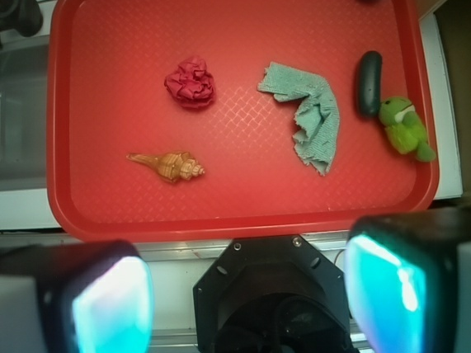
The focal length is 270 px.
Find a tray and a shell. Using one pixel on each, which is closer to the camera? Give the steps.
Tray: at (124, 41), depth ≈ 29.0 cm
Shell: at (169, 166), depth ≈ 25.9 cm
Comparison: 25.9 < 29.0
Closer to the camera: shell
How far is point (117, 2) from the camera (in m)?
0.293
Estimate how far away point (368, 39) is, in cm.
29.9
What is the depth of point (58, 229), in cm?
27.8
